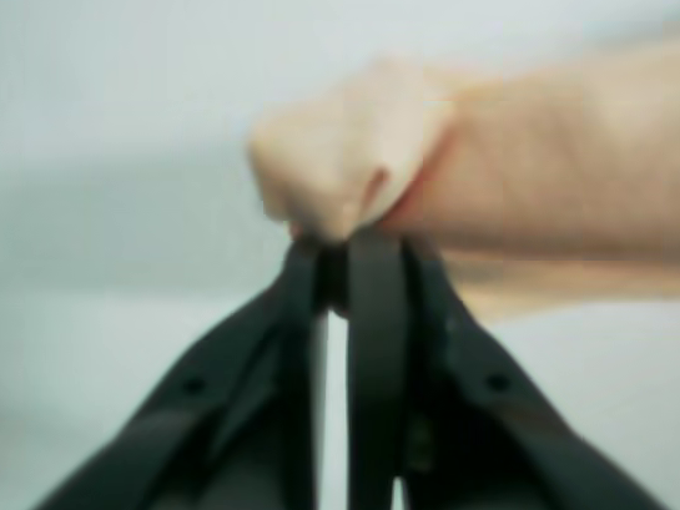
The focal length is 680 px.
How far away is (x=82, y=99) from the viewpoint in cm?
32.2

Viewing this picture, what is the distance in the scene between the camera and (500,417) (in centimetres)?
7.6

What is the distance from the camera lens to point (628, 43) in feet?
0.771

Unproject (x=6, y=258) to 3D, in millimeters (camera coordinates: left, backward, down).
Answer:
(154, -319, 3)

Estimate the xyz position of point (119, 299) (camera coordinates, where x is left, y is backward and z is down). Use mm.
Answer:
(95, -294, 20)

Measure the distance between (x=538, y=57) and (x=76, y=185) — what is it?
0.671 ft

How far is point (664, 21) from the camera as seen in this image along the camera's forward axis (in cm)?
23.1

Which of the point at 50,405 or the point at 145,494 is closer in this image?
the point at 145,494

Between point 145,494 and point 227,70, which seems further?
point 227,70

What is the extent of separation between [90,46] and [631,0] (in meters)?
0.234

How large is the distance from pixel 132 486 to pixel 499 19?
9.05 inches

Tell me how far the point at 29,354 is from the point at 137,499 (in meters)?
0.268

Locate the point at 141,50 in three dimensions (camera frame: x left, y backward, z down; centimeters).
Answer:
(8.9, -31.6, -9.1)

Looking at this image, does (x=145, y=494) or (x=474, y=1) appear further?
(x=474, y=1)

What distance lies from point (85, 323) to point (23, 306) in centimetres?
3.6

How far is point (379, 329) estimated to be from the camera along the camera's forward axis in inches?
3.72

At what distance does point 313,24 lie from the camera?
28.4cm

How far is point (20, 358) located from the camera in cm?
30.5

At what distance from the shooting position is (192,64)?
304 millimetres

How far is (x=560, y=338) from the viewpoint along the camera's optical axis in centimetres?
22.8

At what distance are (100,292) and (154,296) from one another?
2.8 centimetres
